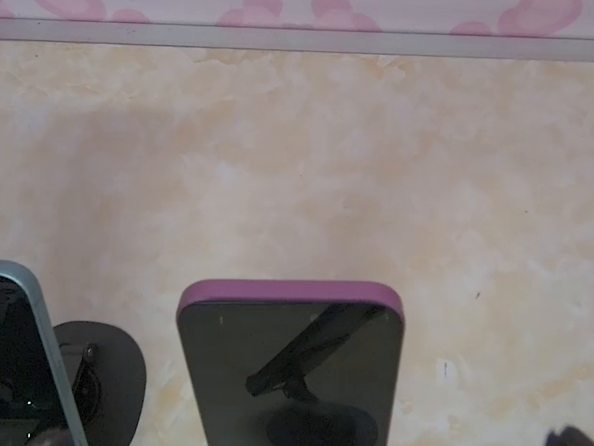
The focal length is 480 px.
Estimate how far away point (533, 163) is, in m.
0.34
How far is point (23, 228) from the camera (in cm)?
33.2
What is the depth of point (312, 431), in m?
0.18
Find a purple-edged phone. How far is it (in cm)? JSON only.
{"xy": [293, 349], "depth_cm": 15.3}
